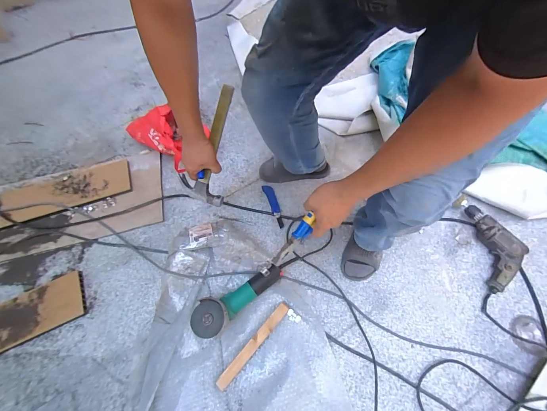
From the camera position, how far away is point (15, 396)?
0.771 metres

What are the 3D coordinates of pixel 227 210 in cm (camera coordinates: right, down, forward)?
(-17.3, 1.7, 99.9)

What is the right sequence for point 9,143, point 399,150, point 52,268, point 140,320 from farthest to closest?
point 9,143, point 52,268, point 140,320, point 399,150

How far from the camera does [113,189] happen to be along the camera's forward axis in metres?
1.055

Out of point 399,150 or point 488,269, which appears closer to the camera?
point 399,150

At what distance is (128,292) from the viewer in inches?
34.66

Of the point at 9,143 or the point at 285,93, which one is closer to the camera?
the point at 285,93

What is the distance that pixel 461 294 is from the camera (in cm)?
83.7

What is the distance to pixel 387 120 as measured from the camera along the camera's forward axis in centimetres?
109.1

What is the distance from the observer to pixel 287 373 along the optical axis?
2.406 feet

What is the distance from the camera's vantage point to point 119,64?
4.781 feet

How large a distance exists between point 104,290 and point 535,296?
138.2cm

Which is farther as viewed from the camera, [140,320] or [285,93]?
[140,320]

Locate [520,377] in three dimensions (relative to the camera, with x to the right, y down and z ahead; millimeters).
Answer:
(679, 472, 731)

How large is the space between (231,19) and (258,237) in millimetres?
1323

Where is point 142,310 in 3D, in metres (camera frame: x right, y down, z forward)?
(-0.422, 0.335, 0.855)

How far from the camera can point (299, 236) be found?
526mm

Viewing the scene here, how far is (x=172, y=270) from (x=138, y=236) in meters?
0.222

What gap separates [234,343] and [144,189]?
2.220 ft

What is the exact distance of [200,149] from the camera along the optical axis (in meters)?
0.586

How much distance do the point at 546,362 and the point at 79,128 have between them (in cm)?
190.6

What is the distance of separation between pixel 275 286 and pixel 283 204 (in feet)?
0.977

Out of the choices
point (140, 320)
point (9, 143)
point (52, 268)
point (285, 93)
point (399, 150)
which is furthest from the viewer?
point (9, 143)
